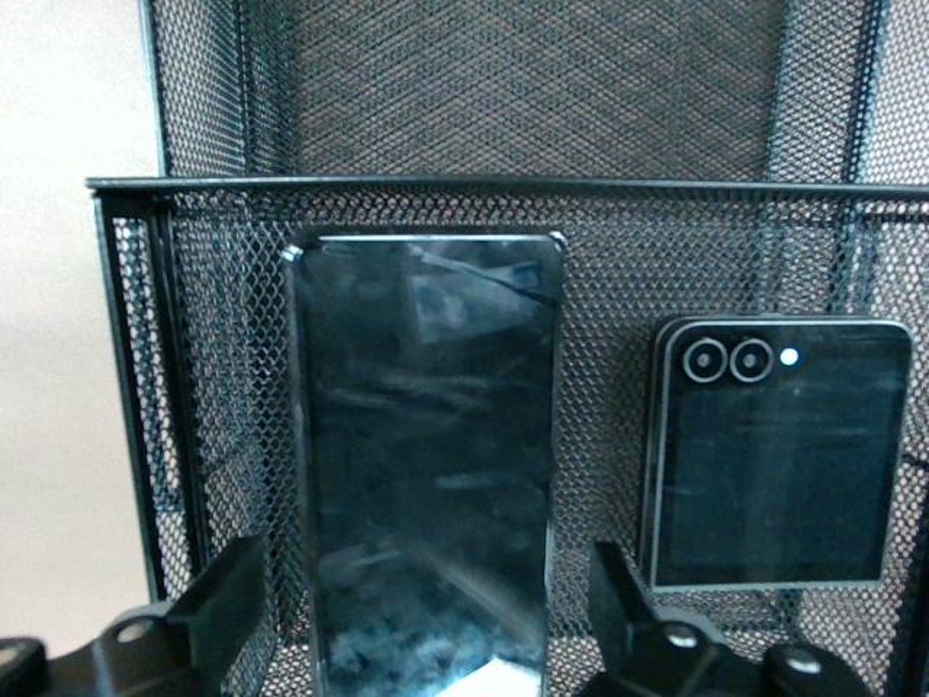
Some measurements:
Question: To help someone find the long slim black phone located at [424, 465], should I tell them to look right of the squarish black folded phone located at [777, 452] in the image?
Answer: no

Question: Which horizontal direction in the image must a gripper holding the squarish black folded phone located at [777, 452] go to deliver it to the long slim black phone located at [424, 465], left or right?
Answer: left

